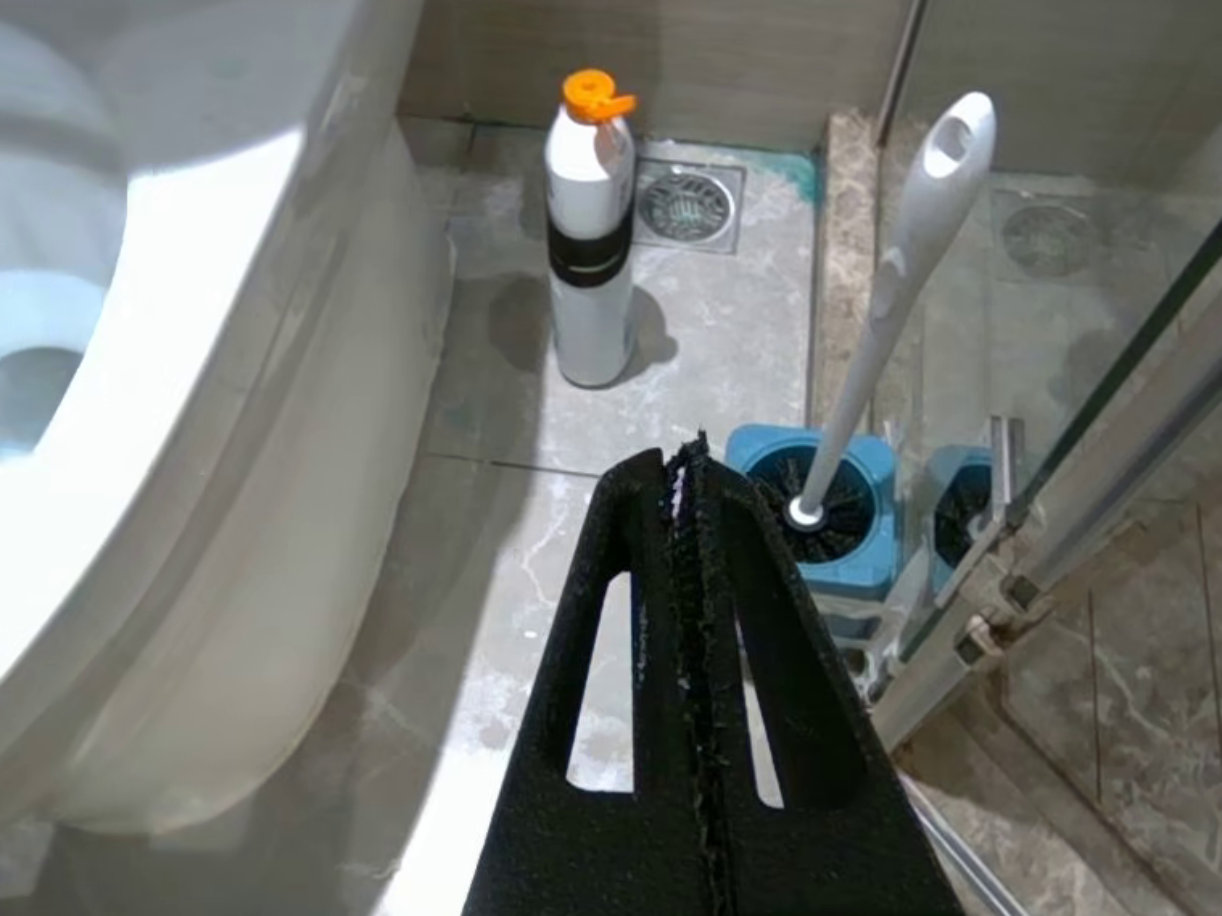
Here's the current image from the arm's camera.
**Question:** left or right: which way does the floor drain go to reach the cleaner bottle?
**Answer:** left

**Question:** Would the cleaner bottle be narrow enough to fit between fingers spread 0.95 in apart?
**Answer:** no

**Question:** Is the floor drain closer to the camera or farther from it than the cleaner bottle?
**Answer:** closer

